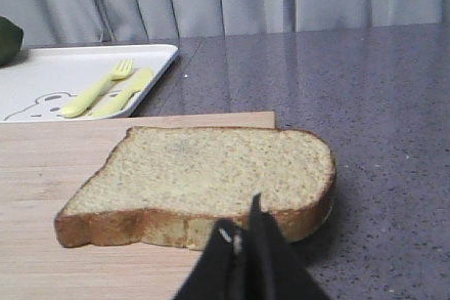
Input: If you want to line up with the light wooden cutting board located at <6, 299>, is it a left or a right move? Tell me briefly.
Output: Left.
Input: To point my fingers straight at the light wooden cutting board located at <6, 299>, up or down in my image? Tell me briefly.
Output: Down, toward the light wooden cutting board located at <6, 299>.
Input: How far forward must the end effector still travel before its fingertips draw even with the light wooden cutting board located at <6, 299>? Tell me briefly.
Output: 0.088 meters from the fingertips.
